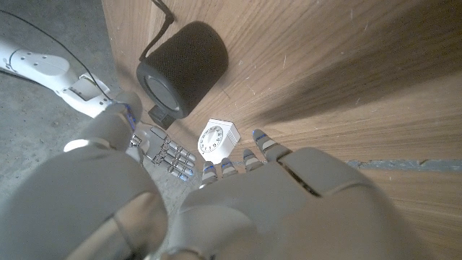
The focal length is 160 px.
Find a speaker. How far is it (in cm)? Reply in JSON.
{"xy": [182, 68], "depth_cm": 19.2}
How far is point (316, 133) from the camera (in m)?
0.239
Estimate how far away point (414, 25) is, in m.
0.113
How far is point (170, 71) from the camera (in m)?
0.184
